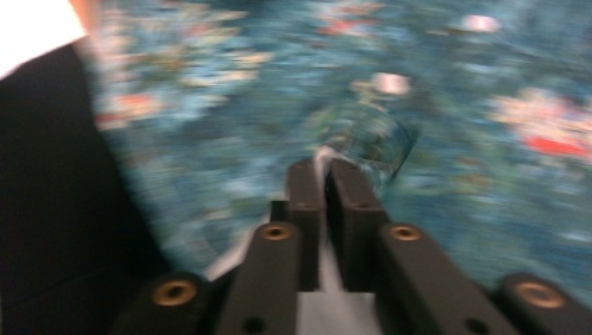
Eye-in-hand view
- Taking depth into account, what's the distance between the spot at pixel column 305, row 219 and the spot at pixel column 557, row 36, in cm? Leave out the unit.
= 22.4
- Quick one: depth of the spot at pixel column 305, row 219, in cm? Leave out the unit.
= 7.7
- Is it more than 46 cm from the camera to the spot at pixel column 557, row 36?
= Nope
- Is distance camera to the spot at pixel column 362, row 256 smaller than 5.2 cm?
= Nope
